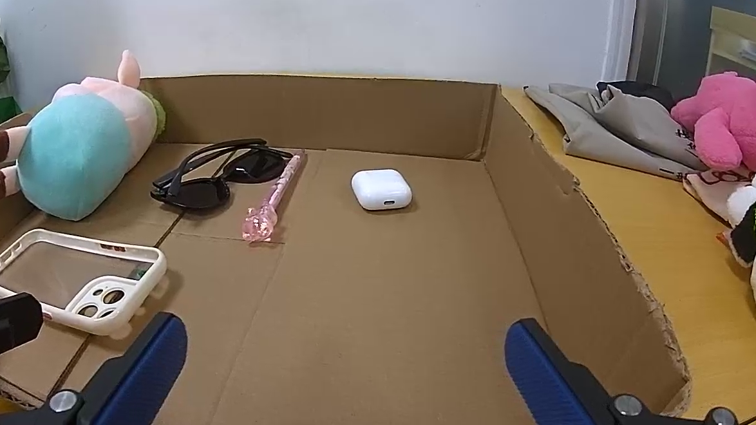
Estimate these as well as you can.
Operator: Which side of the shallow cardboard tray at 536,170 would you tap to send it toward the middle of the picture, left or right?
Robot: Right.
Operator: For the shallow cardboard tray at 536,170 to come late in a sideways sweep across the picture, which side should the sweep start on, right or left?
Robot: Left.
